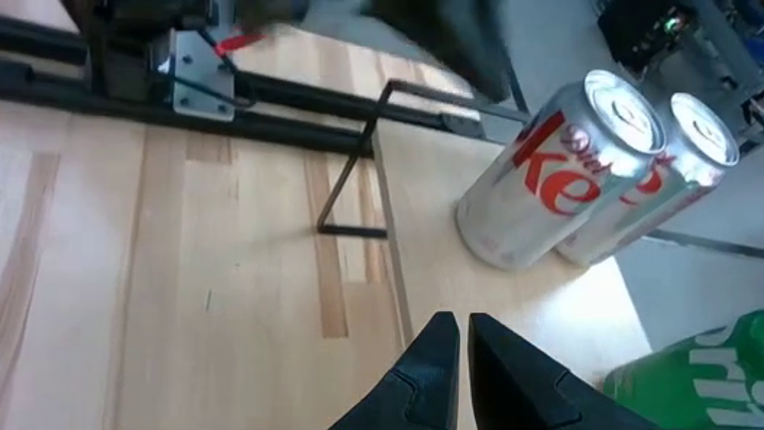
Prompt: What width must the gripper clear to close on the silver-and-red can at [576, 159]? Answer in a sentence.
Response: Side to side, the width of the silver-and-red can at [576, 159] is about 5.5 centimeters.

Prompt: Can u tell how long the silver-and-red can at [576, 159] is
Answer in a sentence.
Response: Physically, the silver-and-red can at [576, 159] is about 13.1 centimeters in length.

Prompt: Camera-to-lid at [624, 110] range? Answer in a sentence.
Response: In this image, the depth of the lid at [624, 110] is roughly 24.0 centimeters.

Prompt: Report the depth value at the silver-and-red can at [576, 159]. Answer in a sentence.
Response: The z-distance from the camera to the silver-and-red can at [576, 159] is 23.9 centimeters.

